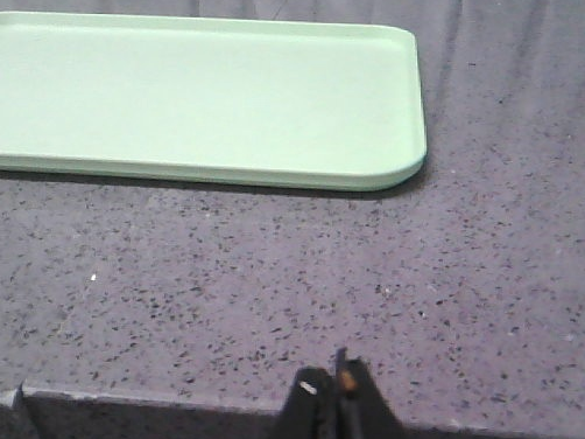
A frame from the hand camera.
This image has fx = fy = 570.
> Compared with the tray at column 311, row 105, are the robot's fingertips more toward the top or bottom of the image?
Bottom.
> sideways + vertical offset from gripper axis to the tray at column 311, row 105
Left by 0.5in / up by 1.2in.
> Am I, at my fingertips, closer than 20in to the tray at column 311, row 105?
Yep.
